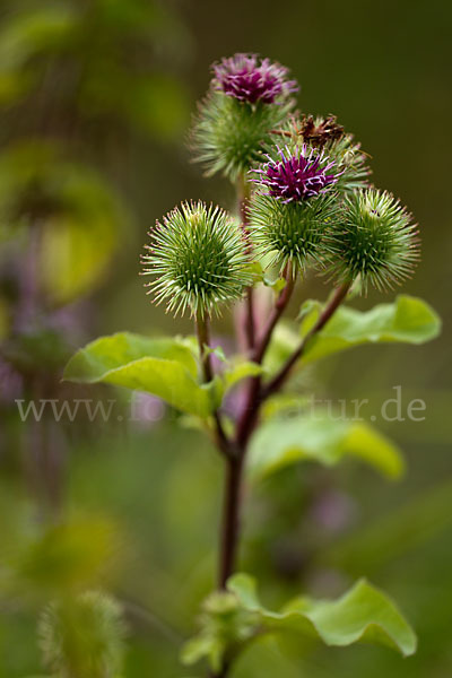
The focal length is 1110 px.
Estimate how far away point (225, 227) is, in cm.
30.2
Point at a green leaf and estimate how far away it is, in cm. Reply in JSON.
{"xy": [333, 617], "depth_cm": 33.2}
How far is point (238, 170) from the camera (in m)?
0.337
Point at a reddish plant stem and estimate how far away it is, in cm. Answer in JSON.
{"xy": [306, 339], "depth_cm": 32.9}
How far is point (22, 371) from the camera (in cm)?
43.7
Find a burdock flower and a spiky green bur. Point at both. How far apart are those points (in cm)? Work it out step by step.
Burdock flower: at (294, 207), depth: about 29.8 cm
Spiky green bur: at (197, 260), depth: about 29.6 cm
Gap in the image plane: about 3.0 cm
Depth gap = 29.8 - 29.6 = 0.2 cm
Total distance = sqrt(gap in the image plane^2 + depth gap^2) = sqrt(3.0^2 + 0.2^2) = 3.0 cm
